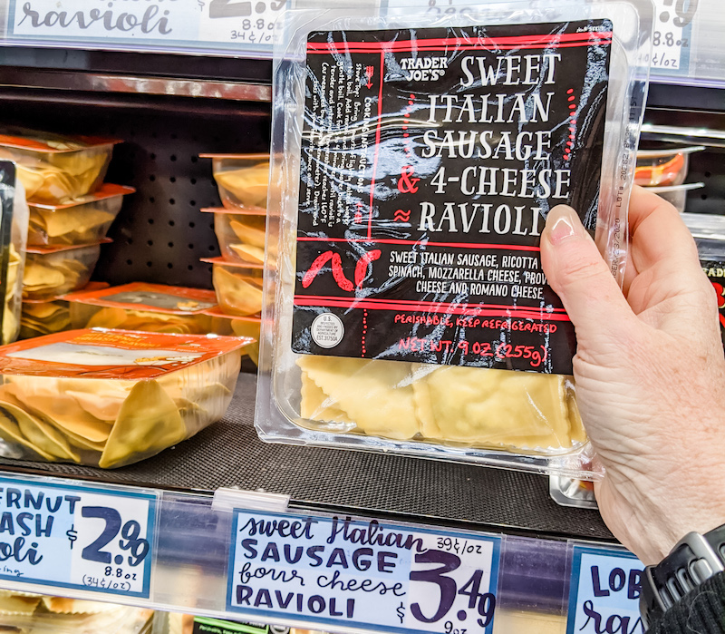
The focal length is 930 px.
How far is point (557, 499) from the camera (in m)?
0.524
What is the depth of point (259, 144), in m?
0.712
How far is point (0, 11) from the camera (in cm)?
53.6
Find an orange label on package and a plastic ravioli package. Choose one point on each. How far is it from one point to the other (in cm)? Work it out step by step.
Orange label on package: at (149, 298), depth ≈ 70.1 cm
Plastic ravioli package: at (143, 309), depth ≈ 67.8 cm
Gap in the image plane ≈ 0.9 cm
Depth gap = 70.1 − 67.8 = 2.3 cm
Total distance = √(gap in the image plane² + depth gap²) = √(0.9² + 2.3²) = 2.5 cm
